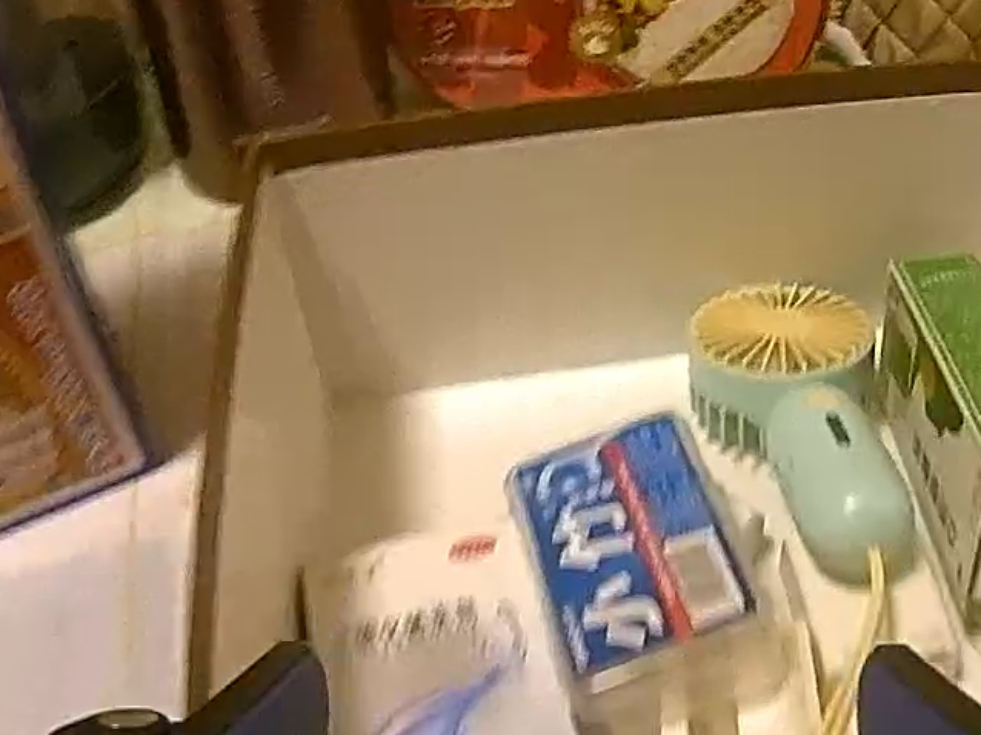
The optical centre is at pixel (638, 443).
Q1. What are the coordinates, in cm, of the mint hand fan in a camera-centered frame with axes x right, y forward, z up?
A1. (6.2, 33.5, -0.7)

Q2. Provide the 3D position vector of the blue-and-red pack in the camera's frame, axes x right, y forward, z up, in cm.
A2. (1.0, 29.4, -4.1)

